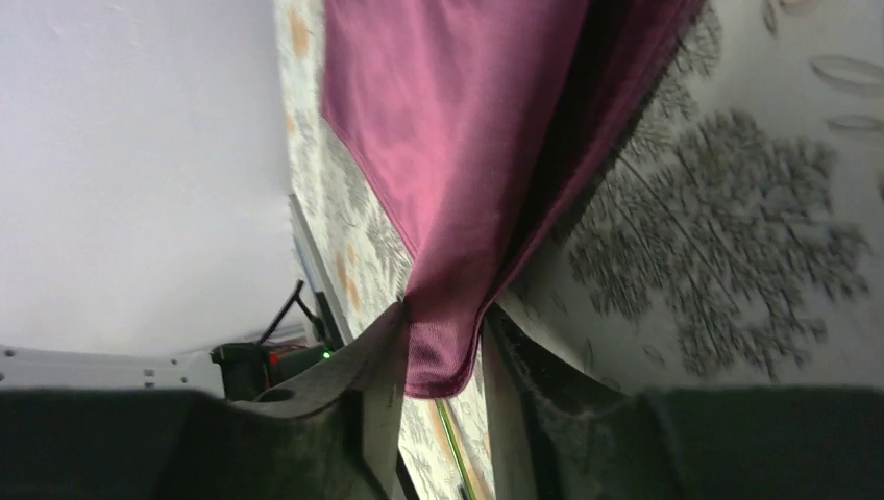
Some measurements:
the cloth at pixel (456,83) lateral offset from the gripper axis (cm; use signs: + is left) = -0.4
the cloth at pixel (456,83) forward distance from tips along the approach axis (cm) = 5.8
